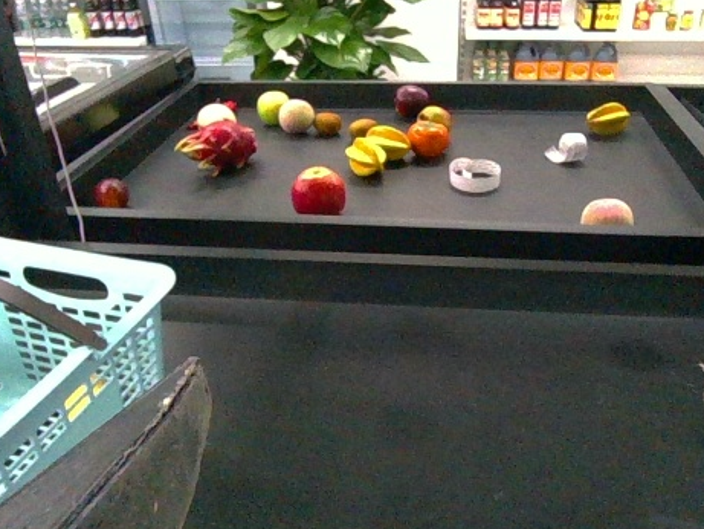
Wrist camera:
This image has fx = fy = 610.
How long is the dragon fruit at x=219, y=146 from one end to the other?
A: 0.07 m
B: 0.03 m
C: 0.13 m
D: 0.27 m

C: 0.13 m

